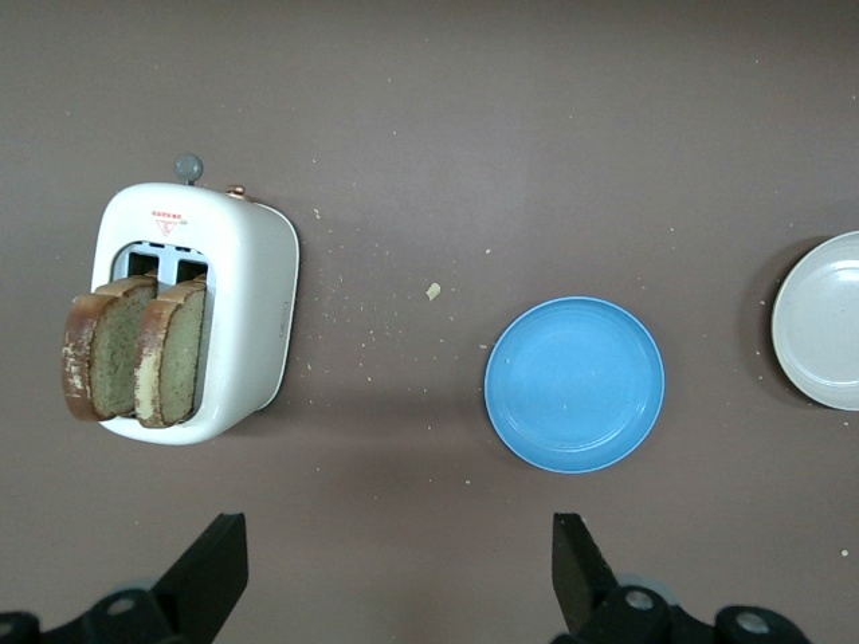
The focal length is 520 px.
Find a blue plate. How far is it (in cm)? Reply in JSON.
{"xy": [573, 389], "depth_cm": 58.9}
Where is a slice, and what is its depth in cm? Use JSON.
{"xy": [99, 341], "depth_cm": 37.1}
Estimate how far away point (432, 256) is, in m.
0.581
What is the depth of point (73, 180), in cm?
57.7
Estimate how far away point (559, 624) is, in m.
0.625
